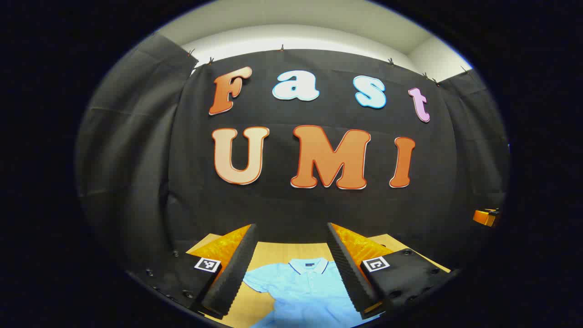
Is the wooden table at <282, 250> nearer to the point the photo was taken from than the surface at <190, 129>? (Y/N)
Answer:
Y
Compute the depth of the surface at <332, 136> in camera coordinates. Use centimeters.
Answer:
62 centimeters
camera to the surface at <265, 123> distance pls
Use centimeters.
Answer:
66 centimeters
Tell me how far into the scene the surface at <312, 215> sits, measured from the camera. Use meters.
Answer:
0.66 meters
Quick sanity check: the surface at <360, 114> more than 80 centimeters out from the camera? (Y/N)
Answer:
N
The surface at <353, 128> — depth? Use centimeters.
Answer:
60 centimeters
